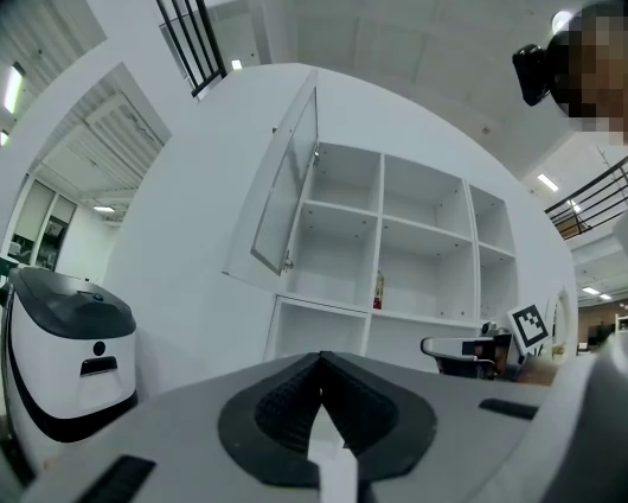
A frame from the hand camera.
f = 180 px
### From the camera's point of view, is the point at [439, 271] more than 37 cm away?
yes

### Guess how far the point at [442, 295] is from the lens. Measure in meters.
Its depth is about 0.676 m.

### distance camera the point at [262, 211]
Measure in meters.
Looks like 0.308 m.

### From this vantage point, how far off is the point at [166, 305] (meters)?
About 0.734 m from the camera.

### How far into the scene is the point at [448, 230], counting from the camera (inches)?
28.3 in from the camera.

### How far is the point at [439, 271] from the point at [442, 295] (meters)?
~0.123 m

